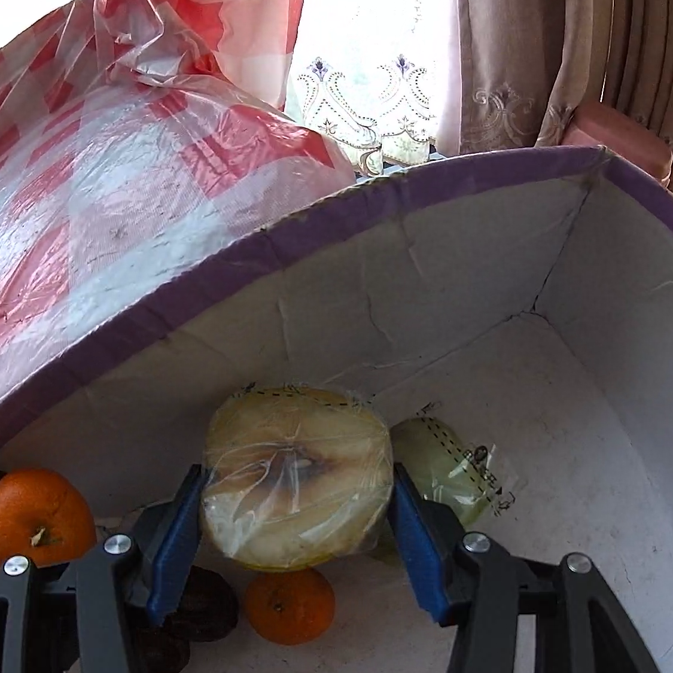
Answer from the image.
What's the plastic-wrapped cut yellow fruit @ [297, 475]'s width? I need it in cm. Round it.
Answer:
5
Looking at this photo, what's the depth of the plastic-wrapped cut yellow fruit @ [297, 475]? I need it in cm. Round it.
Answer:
10
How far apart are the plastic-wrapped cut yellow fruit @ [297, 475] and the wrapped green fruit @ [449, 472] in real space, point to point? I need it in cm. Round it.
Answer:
6
